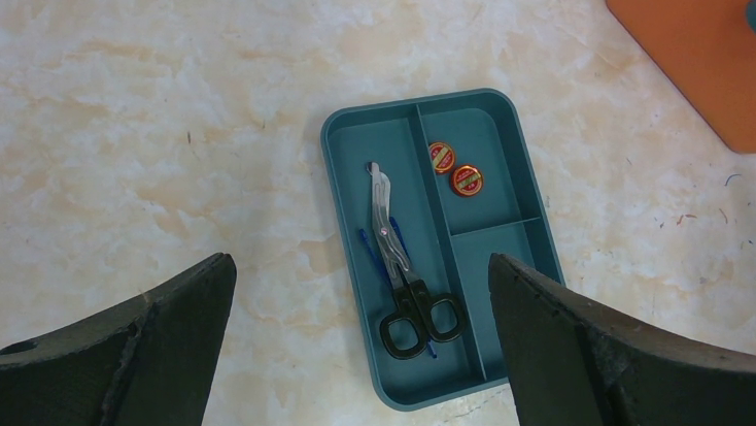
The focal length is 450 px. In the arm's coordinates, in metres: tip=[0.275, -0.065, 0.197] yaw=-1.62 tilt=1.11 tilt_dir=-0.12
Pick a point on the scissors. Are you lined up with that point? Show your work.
Scissors: pixel (414, 300)
Spot straight below the gripper: (323, 293)
Gap right in the image ≈ 0.064 m
Gap up in the image ≈ -0.005 m
Image right, in the arm's axes = (cos(yaw), sin(yaw)) = (cos(-1.62), sin(-1.62)) = (-0.049, -0.999)
Image up, in the arm's axes = (-sin(yaw), cos(yaw)) = (0.999, -0.049)
Move = gap right · image right + gap up · image up = 0.064 · (-0.049, -0.999) + (-0.005) · (0.999, -0.049) = (-0.008, -0.064) m
New position = tip + move = (0.275, -0.065) + (-0.008, -0.064) = (0.267, -0.129) m
Length of the move = √((-0.008)² + (-0.064)²) = 0.064 m
Lined up (within 0.02 m)? 0.064 ≥ 0.02, so no
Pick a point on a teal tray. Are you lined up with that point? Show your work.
Teal tray: pixel (456, 229)
Spot straight below the gripper: (323, 293)
Gap right in the image ≈ 0.104 m
Gap up in the image ≈ 0.050 m
Image right, in the arm's axes = (cos(yaw), sin(yaw)) = (cos(-1.62), sin(-1.62)) = (-0.049, -0.999)
Image up, in the arm's axes = (-sin(yaw), cos(yaw)) = (0.999, -0.049)
Move = gap right · image right + gap up · image up = 0.104 · (-0.049, -0.999) + 0.050 · (0.999, -0.049) = (0.045, -0.106) m
New position = tip + move = (0.275, -0.065) + (0.045, -0.106) = (0.320, -0.171) m
Length of the move = √(0.045² + (-0.106)²) = 0.115 m
Lined up (within 0.02 m)? 0.115 ≥ 0.02, so no
